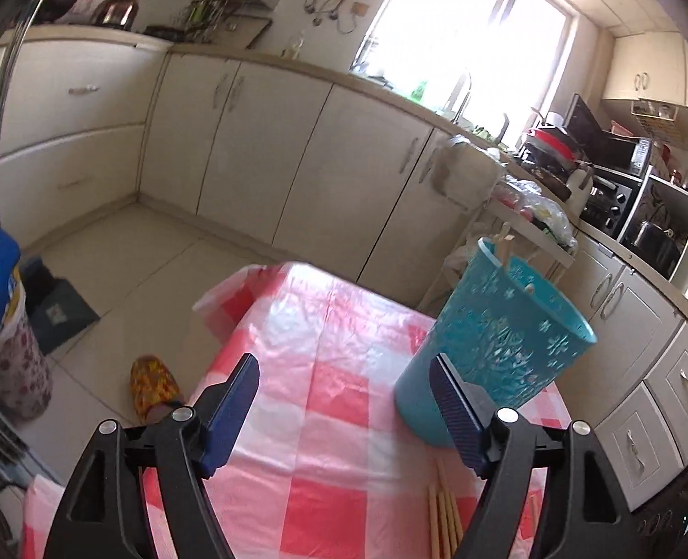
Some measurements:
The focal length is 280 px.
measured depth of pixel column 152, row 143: 91cm
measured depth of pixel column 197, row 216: 107cm
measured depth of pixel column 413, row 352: 32cm
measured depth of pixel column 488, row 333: 16cm
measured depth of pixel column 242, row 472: 14cm
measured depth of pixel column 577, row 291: 80cm
